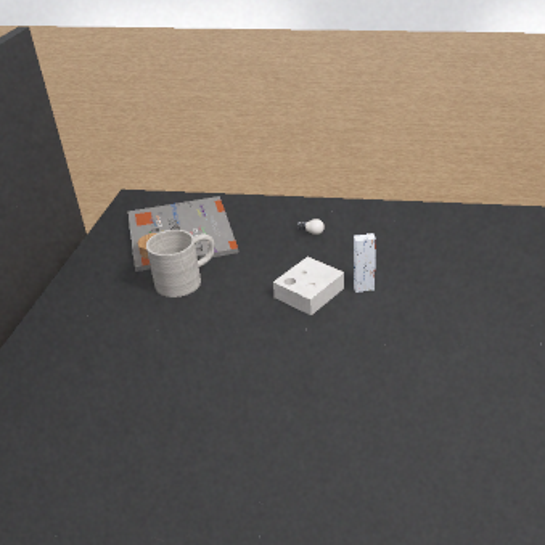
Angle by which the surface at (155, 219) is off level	0 deg
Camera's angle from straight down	54 deg
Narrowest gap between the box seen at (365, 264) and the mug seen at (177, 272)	0.22 m
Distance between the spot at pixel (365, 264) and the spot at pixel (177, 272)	0.28 m
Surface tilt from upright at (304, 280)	88 deg
